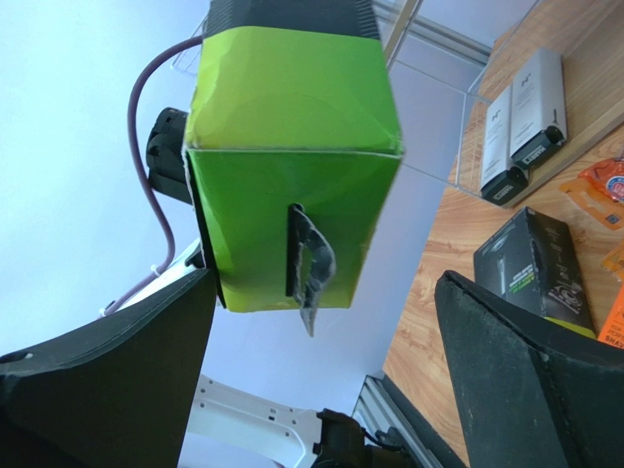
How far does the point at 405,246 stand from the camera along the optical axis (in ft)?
2.883

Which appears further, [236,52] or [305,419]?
[305,419]

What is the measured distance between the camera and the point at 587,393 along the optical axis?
2.44 inches

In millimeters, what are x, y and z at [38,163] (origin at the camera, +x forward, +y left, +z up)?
(801, 516, 133)

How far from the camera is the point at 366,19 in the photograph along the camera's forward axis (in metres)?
0.116

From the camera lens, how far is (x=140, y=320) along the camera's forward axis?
0.331 feet

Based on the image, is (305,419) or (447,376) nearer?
(305,419)

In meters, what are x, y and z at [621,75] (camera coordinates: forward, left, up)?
(0.433, -0.331, 0.170)

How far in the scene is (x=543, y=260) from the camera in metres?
0.393

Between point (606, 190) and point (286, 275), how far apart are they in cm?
36.5

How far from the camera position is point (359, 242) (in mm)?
125

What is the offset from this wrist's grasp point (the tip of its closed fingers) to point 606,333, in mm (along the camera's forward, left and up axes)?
(143, -209, -55)

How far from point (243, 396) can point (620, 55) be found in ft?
1.936

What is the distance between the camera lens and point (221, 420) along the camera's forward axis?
501mm

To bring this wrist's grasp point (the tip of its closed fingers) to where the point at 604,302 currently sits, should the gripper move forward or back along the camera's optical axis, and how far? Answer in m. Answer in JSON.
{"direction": "forward", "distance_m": 0.213}

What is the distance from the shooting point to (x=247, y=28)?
0.368ft

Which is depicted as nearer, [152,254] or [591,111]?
[591,111]

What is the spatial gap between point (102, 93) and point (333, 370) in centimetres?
71.6

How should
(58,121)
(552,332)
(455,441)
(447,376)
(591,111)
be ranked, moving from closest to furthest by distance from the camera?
1. (552,332)
2. (591,111)
3. (455,441)
4. (447,376)
5. (58,121)

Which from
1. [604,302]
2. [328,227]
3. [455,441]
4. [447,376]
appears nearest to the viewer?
[328,227]

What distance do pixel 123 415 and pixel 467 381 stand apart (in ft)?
0.289

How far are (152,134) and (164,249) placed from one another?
0.543m

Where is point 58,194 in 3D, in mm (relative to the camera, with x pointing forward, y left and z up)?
(808, 483, 75)

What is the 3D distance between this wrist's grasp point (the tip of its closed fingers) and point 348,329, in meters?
0.752

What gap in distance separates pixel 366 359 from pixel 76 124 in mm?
739

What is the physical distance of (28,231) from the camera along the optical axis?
804 millimetres

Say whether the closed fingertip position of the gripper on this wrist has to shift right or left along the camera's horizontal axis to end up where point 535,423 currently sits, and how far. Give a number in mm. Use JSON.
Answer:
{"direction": "right", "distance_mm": 39}
